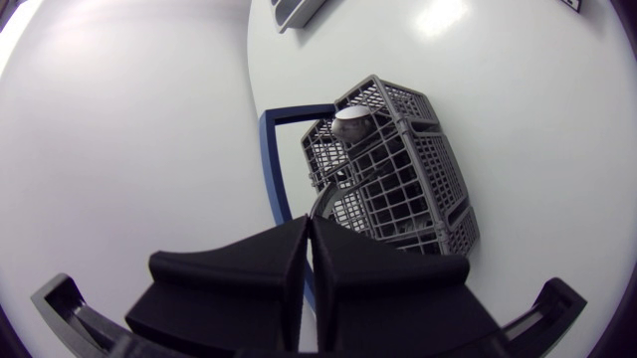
From the viewpoint, point (258, 88) is farther than point (382, 228) by approximately 0.474 m.
In this image, the depth of point (124, 233) is roughly 0.399 m.
The 3D distance between point (435, 209) and point (258, 88) comes to 0.648 m.
Out of point (435, 209) and point (461, 51), closest to the camera is point (435, 209).
The range from the camera to point (236, 236) is 0.570 m.
Point (441, 16) appears at a camera distance of 0.221 m.
